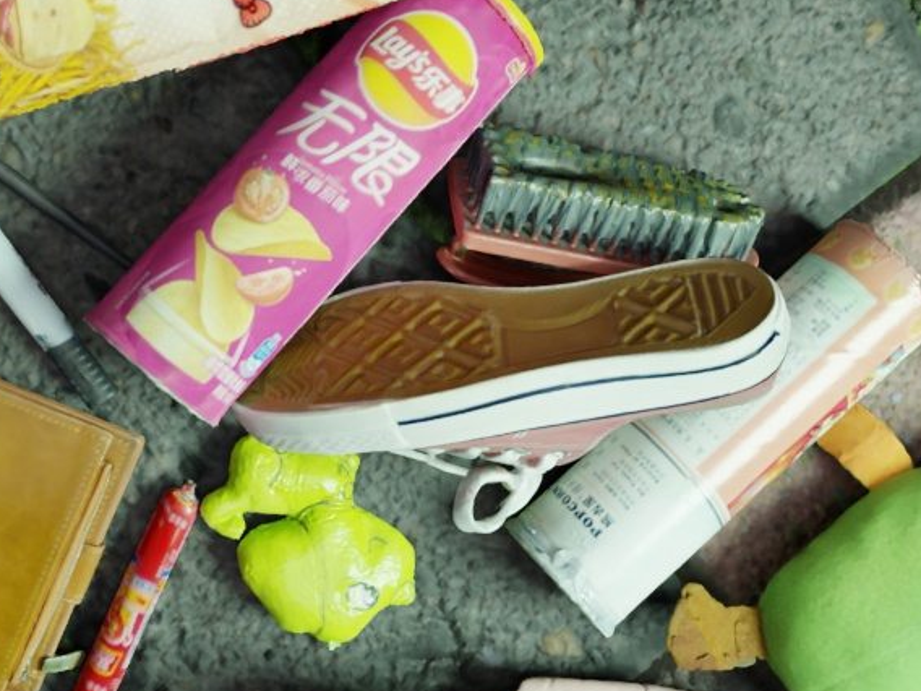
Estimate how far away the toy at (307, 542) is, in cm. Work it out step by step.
Opposite edges: (242, 436), (363, 629)
Real size parallel to the image plane ≈ 10.3 cm
Size in pixels = sqrt((363 - 242)^2 + (629 - 436)^2) = 228 px
Focal length ≈ 1490 px
Depth = focal length * real size / size in pixels = 1490 * 10.3 / 228 = 67.3 cm
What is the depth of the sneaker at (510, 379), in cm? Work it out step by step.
Opposite edges: (233, 411), (778, 372)
Real size parallel to the image plane ≈ 23.6 cm
Size in pixels = sqrt((778 - 233)^2 + (411 - 372)^2) = 546 px
Depth = focal length * real size / size in pixels = 1490 * 23.6 / 546 = 64.4 cm
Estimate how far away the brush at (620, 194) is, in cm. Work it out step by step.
Opposite edges: (448, 196), (763, 225)
Real size parallel to the image plane ≈ 14.2 cm
Size in pixels = sqrt((763 - 448)^2 + (225 - 196)^2) = 316 px
Depth = focal length * real size / size in pixels = 1490 * 14.2 / 316 = 67.0 cm
